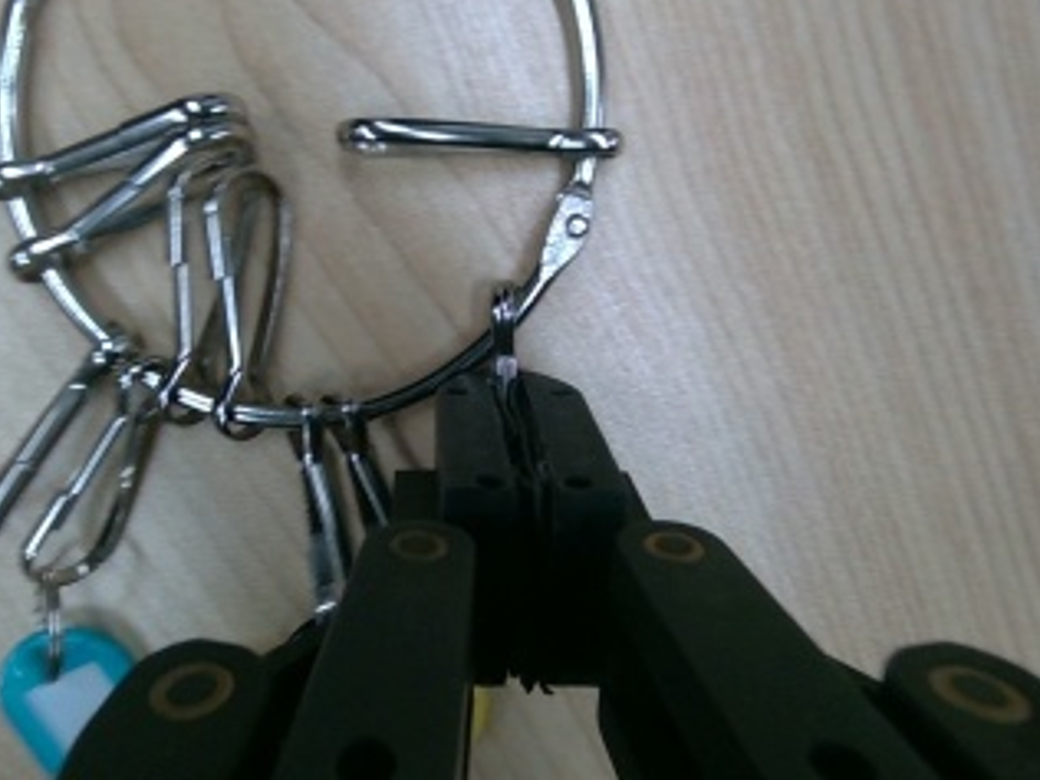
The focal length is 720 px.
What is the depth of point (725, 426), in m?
0.112
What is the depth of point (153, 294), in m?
0.107
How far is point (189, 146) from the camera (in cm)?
10.2
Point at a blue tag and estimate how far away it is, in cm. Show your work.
Pixel: (51, 709)
Endpoints: (19, 733), (91, 630)
Size in the image = √((91 - 19)² + (733 - 630)²) = 126 px
Physical size ≈ 2.0 cm
Distance = focal length × physical size / size in the image = 720 × 2.0 / 126 = 11.4 cm
